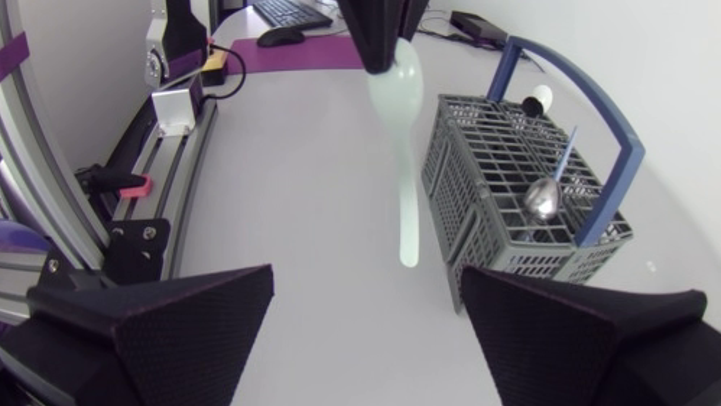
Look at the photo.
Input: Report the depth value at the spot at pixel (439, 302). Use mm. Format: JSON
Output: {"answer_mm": 303}
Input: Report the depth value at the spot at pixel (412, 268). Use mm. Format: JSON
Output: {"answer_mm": 330}
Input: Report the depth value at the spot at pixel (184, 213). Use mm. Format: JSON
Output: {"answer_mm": 329}
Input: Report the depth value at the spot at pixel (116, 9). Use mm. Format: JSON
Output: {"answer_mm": 1228}
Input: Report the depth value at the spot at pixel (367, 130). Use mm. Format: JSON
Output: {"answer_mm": 498}
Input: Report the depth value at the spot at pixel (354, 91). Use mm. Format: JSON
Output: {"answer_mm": 591}
